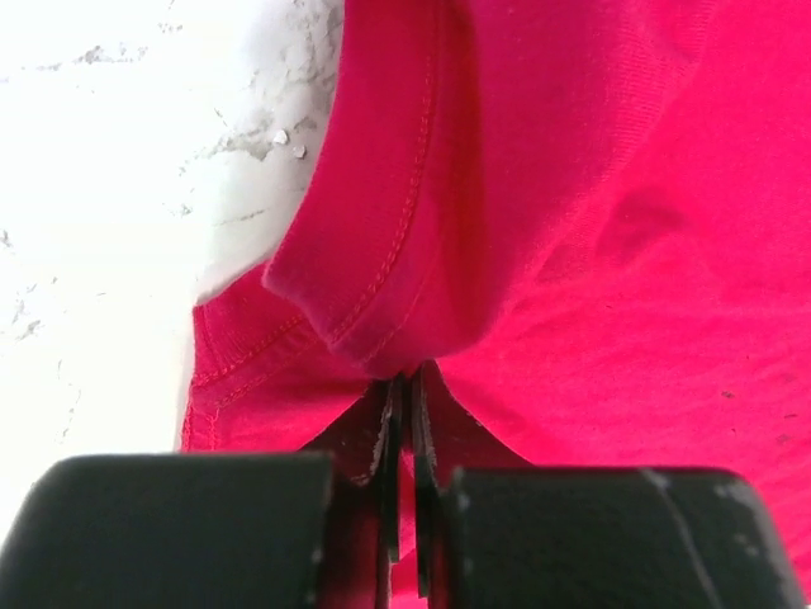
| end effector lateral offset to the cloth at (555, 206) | 1.6 in to the right |
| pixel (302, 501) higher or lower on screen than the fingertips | lower |
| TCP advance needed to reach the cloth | 1.0 in |
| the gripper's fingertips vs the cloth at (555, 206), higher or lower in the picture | lower |
